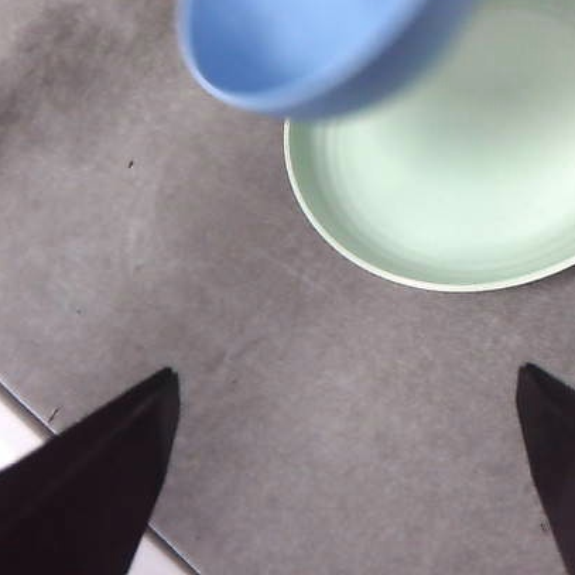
As viewed by the camera, the gripper fingers sit, relative to the plate at 506,137, on the left.
Moving the plate at 506,137 over to the bowl at 329,3 requires a horizontal shift in the frame to the left.
best vertical move in the frame to get away from the bowl at 329,3: down
Vertical direction of the plate at 506,137 from the bowl at 329,3 in the frame: down
